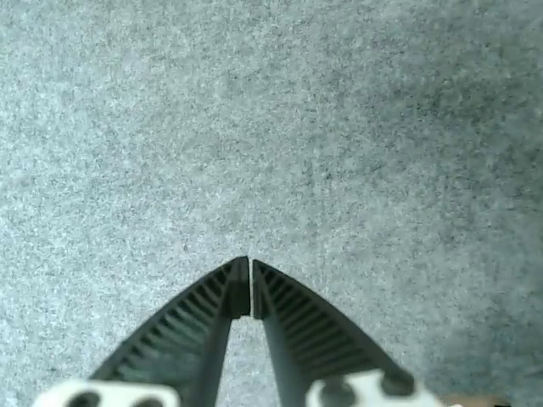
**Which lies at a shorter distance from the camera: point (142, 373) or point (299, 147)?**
point (142, 373)

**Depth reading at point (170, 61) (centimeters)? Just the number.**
27.8

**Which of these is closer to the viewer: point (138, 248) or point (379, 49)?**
point (379, 49)

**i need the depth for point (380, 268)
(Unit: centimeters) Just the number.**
25.7

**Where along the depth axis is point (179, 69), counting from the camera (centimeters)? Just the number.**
27.7

